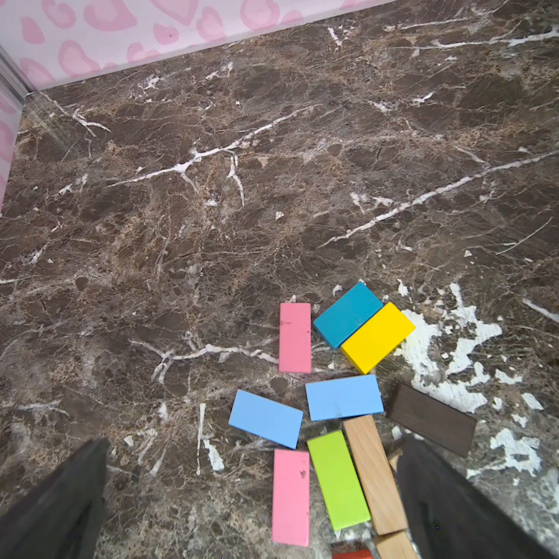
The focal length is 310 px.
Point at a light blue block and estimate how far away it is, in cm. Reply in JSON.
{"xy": [347, 397], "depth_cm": 26.4}
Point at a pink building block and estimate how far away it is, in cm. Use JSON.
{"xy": [294, 362], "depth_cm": 28.2}
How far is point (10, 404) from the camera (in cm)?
32.7
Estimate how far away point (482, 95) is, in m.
0.36
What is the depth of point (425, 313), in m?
0.29
